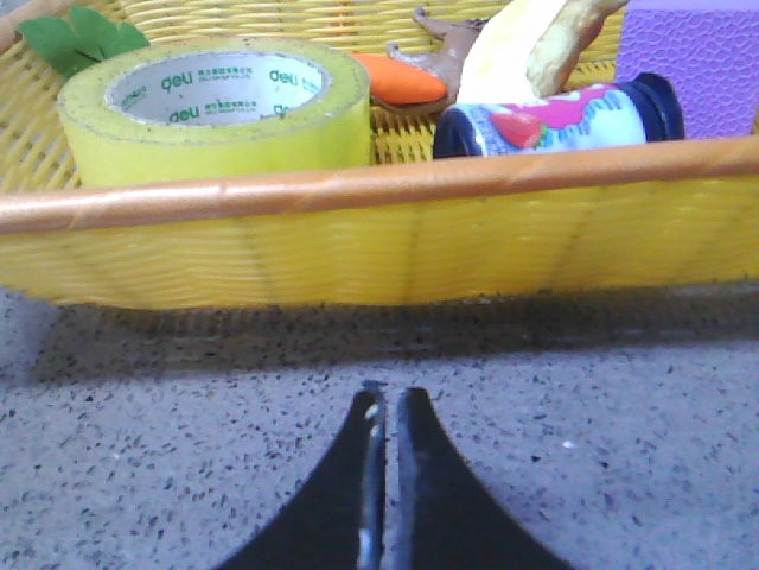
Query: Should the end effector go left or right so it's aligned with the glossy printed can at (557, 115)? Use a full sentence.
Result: To bring the tool in line with the glossy printed can at (557, 115), nudge it right.
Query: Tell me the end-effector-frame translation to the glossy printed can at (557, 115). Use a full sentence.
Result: Shift 60 mm to the right, 51 mm up and 106 mm forward.
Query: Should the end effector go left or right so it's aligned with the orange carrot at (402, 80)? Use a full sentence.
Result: To bring the tool in line with the orange carrot at (402, 80), nudge it right.
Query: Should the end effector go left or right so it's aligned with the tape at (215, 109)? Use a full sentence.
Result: To bring the tool in line with the tape at (215, 109), nudge it left.
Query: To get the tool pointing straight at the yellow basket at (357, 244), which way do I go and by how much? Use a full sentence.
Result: The alignment correction needed for the yellow basket at (357, 244) in the gripper frame is 7 mm to the left and 25 mm up.
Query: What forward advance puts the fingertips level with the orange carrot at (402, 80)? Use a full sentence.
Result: Depth-wise, along the approach, the orange carrot at (402, 80) lies in front of the fingers by 216 mm.
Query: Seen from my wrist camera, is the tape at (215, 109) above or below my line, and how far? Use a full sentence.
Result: For the arm to point straight at the tape at (215, 109), its up/down shift in the gripper's own frame is 47 mm up.
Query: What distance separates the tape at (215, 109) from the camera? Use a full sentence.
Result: Measured from the camera, the tape at (215, 109) is 262 mm away.
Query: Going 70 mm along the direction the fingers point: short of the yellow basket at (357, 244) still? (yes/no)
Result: no
